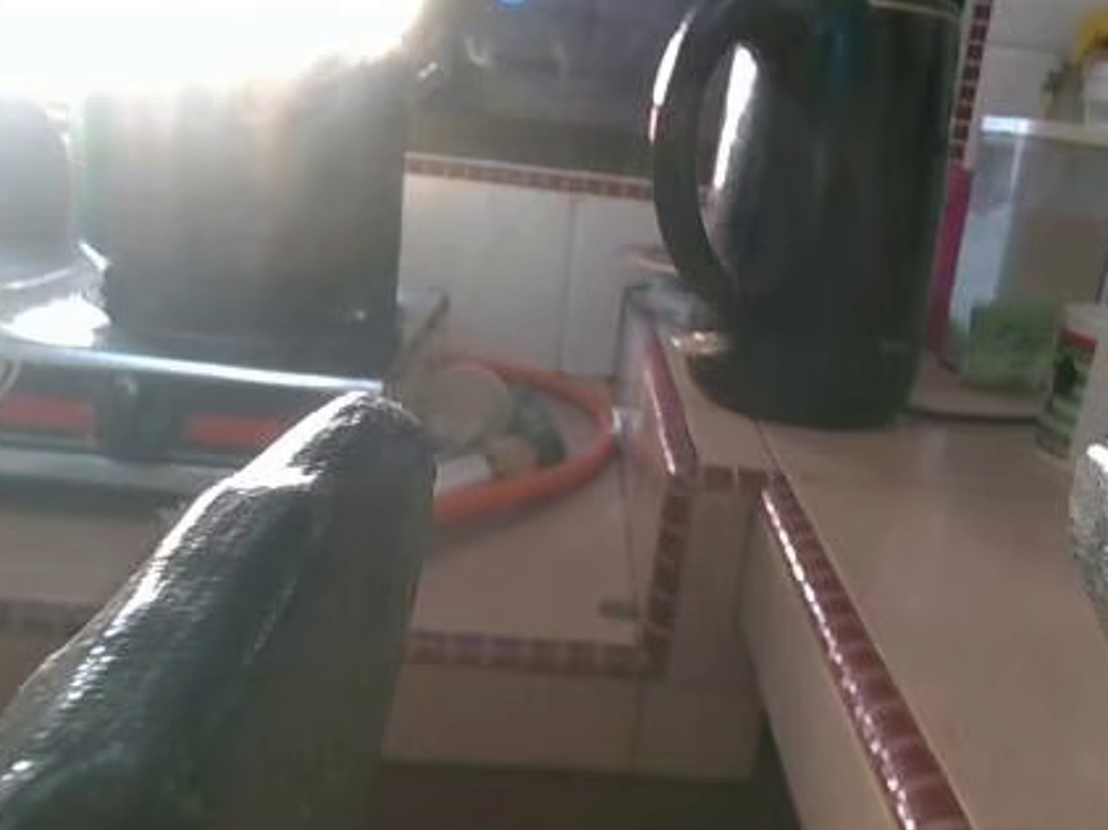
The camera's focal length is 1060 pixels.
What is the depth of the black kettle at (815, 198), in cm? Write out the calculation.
Actual size ≈ 17.0 cm
Opposite edges: (652, 186), (937, 208)
Size in the image = √((937 − 652)² + (208 − 186)²) = 286 px
Depth = focal length × actual size ÷ size in the image = 1060 × 17.0 ÷ 286 = 63.0 cm
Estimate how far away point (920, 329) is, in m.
0.64
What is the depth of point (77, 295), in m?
0.75
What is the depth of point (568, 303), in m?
1.03
